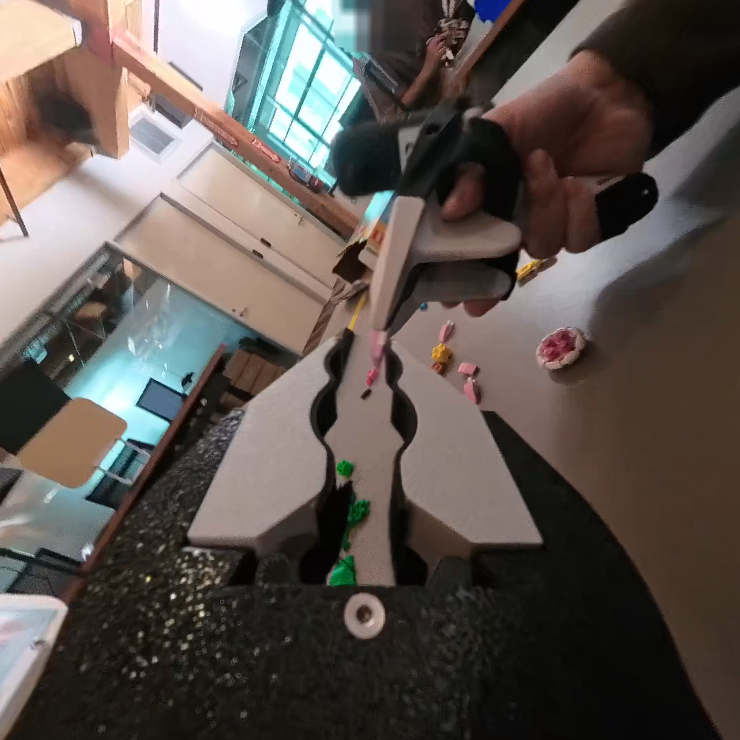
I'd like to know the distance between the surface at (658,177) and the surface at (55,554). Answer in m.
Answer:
2.822
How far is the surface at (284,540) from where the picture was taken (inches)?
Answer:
2.6
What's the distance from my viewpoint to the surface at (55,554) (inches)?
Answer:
73.7
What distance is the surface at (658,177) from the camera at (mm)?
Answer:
222
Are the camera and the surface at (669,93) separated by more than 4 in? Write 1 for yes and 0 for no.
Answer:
1
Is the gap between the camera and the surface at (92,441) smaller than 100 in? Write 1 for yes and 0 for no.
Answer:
1
